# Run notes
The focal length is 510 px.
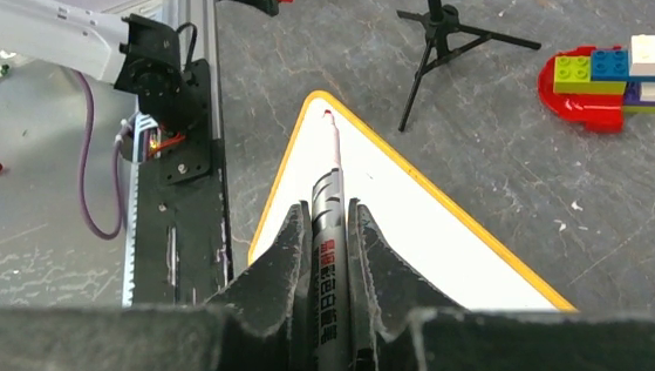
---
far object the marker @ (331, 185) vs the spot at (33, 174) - the spot at (33, 174)
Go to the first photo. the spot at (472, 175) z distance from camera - 20.4 in
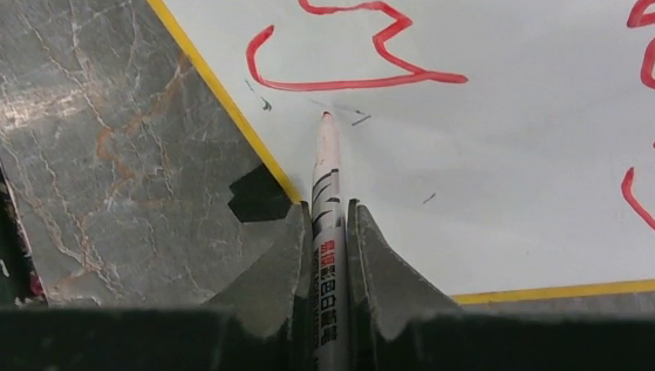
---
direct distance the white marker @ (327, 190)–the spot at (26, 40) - 5.7 in
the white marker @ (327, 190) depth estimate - 5.8 in
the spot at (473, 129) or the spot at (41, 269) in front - the spot at (473, 129)
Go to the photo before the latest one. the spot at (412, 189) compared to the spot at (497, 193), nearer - the spot at (412, 189)
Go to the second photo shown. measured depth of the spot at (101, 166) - 8.9 in
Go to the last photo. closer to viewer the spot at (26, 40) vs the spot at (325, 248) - the spot at (325, 248)
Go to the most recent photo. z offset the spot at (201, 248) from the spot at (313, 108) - 2.3 in
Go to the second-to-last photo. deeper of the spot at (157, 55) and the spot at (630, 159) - the spot at (157, 55)
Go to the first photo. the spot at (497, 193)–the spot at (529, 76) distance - 5.9 in
